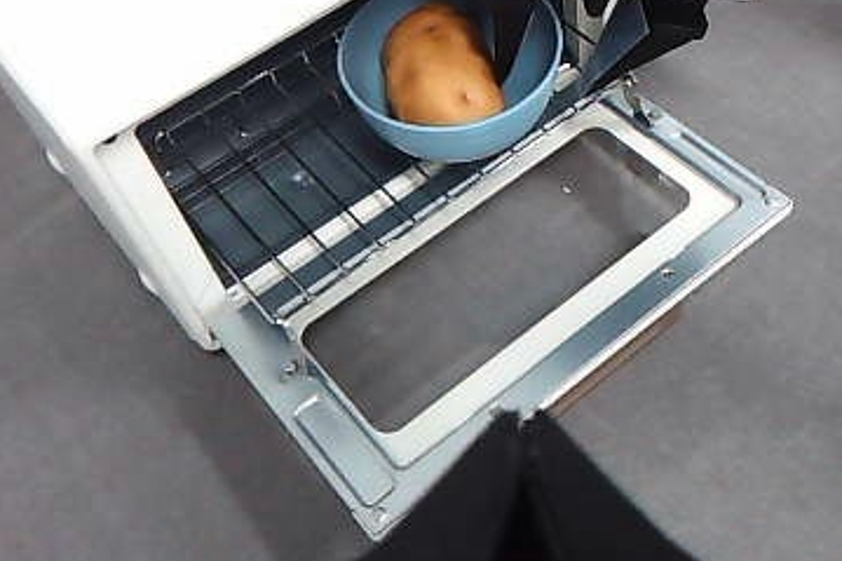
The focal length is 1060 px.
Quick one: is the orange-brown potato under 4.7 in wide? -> yep
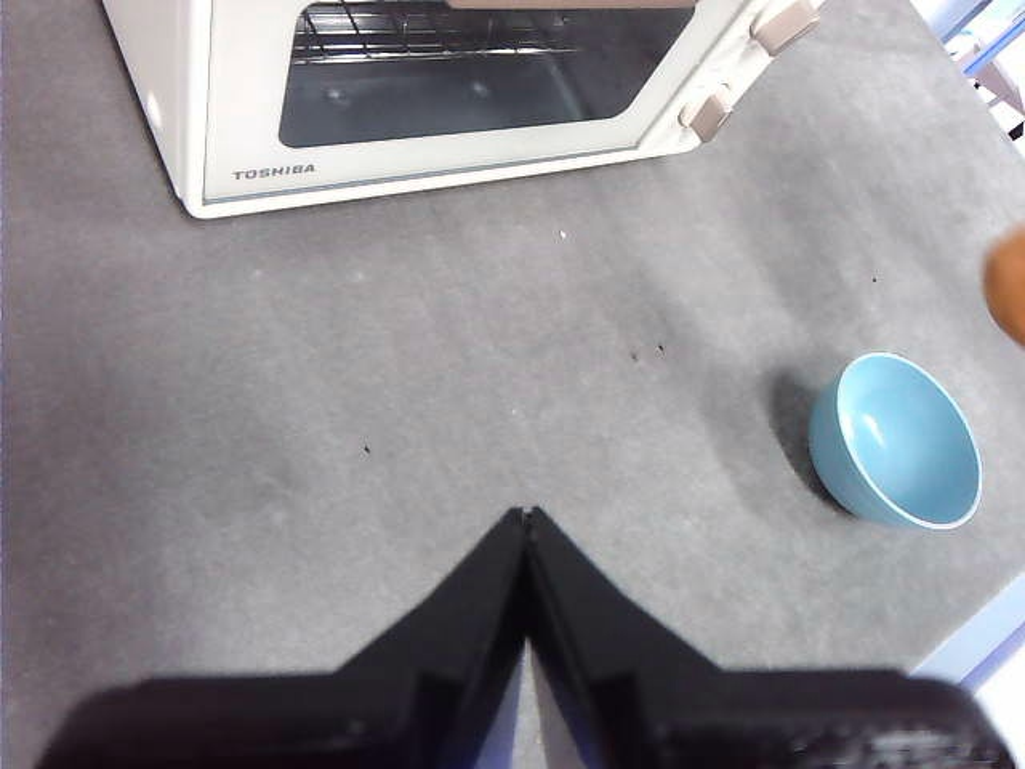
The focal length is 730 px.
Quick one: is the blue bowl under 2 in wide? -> nope
